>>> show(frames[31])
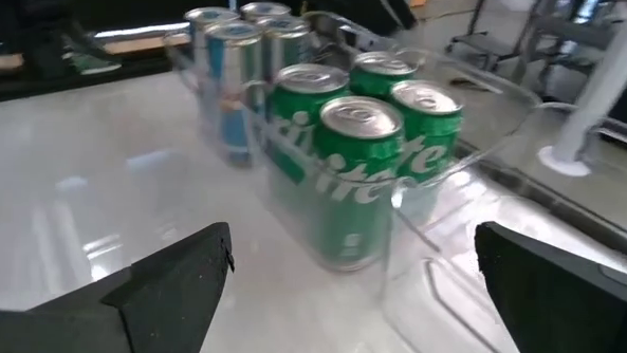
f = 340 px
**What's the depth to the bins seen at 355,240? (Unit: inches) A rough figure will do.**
Approx. 11 inches

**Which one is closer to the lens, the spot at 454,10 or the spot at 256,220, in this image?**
The spot at 256,220

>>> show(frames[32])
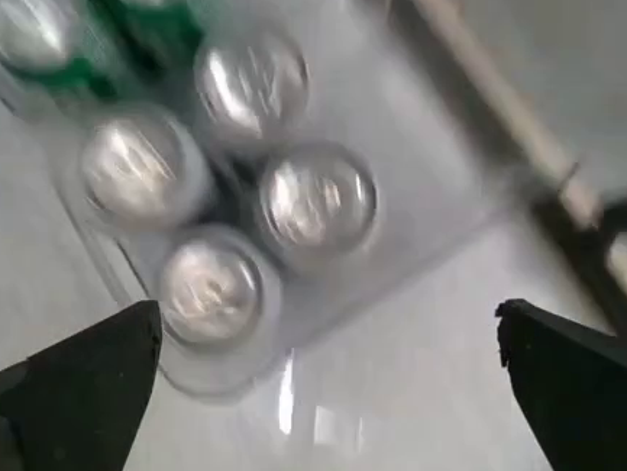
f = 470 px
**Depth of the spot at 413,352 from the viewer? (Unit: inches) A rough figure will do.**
Approx. 13 inches

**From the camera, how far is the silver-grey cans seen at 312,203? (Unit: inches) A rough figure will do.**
Approx. 9 inches

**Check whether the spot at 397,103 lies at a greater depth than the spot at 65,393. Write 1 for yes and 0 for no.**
1

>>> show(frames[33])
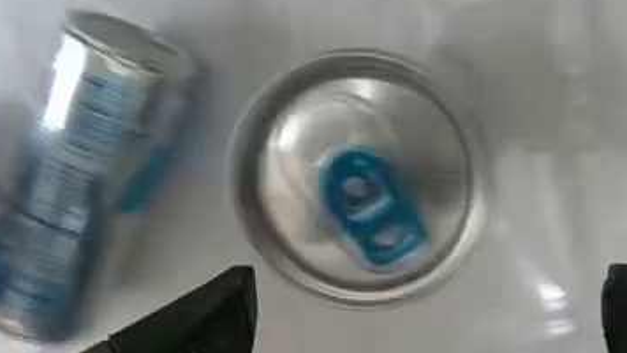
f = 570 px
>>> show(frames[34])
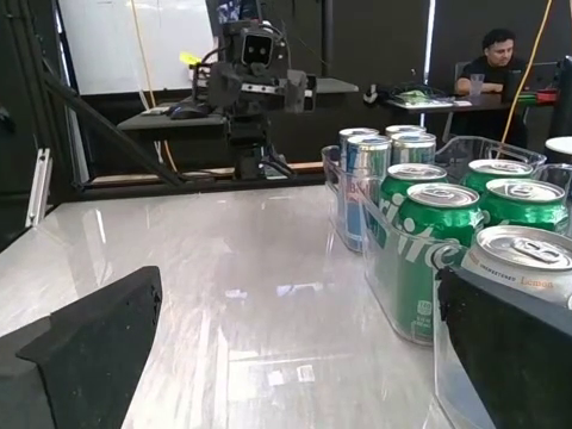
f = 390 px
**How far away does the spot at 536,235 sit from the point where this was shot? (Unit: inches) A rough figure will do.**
Approx. 10 inches

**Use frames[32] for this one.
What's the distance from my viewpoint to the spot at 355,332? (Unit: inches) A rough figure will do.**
Approx. 13 inches

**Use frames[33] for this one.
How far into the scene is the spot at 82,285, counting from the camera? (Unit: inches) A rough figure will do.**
Approx. 10 inches

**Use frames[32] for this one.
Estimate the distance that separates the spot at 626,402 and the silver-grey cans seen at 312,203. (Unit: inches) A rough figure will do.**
Approx. 6 inches

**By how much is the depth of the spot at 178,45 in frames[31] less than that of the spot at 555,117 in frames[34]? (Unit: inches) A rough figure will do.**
80 inches

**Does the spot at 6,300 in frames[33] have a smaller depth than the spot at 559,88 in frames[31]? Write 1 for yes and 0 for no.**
1

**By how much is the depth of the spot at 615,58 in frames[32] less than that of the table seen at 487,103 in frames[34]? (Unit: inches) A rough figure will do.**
94 inches

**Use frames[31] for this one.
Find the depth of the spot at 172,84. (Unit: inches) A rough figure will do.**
Approx. 22 inches

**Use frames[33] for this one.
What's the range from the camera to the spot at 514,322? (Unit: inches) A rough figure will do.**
Approx. 10 inches

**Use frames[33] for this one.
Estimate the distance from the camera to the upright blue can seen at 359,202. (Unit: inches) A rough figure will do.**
Approx. 10 inches

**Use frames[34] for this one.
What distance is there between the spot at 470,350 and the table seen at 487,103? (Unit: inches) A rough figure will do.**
Approx. 121 inches

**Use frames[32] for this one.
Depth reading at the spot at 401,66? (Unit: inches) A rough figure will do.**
Approx. 14 inches

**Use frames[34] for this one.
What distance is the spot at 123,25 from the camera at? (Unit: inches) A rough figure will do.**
Approx. 113 inches

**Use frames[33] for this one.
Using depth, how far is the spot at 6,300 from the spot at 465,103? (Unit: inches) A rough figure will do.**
Approx. 8 inches

